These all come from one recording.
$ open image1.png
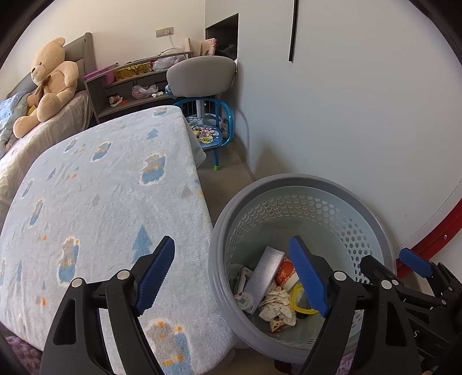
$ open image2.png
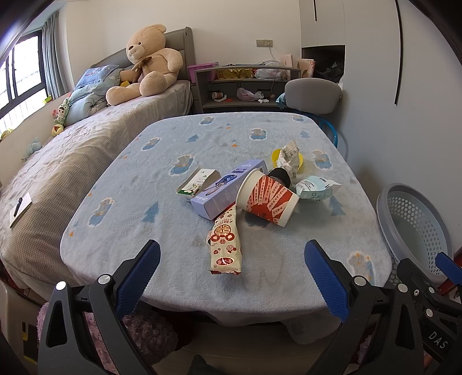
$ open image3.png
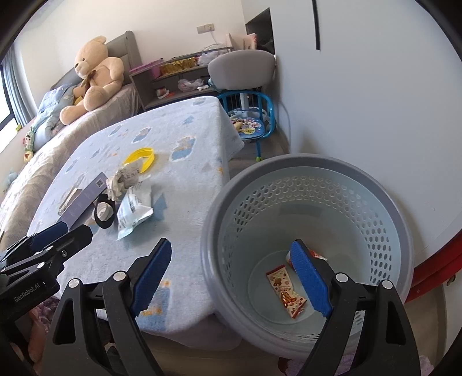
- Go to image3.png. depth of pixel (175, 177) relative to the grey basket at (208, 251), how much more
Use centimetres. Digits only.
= 13.1
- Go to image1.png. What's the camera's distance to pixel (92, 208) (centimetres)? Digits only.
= 24.1
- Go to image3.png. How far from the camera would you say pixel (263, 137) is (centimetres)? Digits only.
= 85.8
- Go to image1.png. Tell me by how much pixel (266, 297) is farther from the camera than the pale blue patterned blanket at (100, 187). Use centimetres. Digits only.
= 5.3
